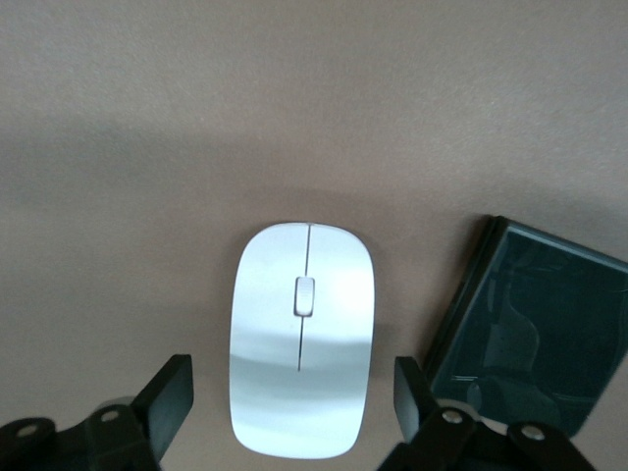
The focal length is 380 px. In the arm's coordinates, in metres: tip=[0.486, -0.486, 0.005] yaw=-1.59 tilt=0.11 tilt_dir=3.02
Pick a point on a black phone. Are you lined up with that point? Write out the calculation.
Black phone: pixel (535, 335)
Spot straight below the gripper: (293, 383)
Offset right in the image ≈ 0.101 m
Offset up in the image ≈ 0.022 m
Image right, in the arm's axes = (cos(yaw), sin(yaw)) = (cos(-1.59), sin(-1.59)) = (-0.019, -1.000)
Image up, in the arm's axes = (-sin(yaw), cos(yaw)) = (1.000, -0.019)
Move = offset right × image right + offset up × image up = 0.101 × (-0.019, -1.000) + 0.022 × (1.000, -0.019) = (0.020, -0.101) m
Target = tip + move = (0.486, -0.486) + (0.020, -0.101) = (0.506, -0.587) m
Distance to move = √(0.020² + (-0.101)²) = 0.103 m
Lined up (within 0.02 m)? 0.103 ≥ 0.02, so no
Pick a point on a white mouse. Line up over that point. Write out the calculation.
White mouse: pixel (301, 335)
Spot straight below the gripper: (293, 383)
Offset right in the image ≈ 0.004 m
Offset up in the image ≈ 0.028 m
Image right, in the arm's axes = (cos(yaw), sin(yaw)) = (cos(-1.59), sin(-1.59)) = (-0.019, -1.000)
Image up, in the arm's axes = (-sin(yaw), cos(yaw)) = (1.000, -0.019)
Move = offset right × image right + offset up × image up = 0.004 × (-0.019, -1.000) + 0.028 × (1.000, -0.019) = (0.028, -0.005) m
Target = tip + move = (0.486, -0.486) + (0.028, -0.005) = (0.514, -0.491) m
Distance to move = √(0.028² + (-0.005)²) = 0.028 m
Lined up already (within 0.02 m)? 0.028 ≥ 0.02, so no
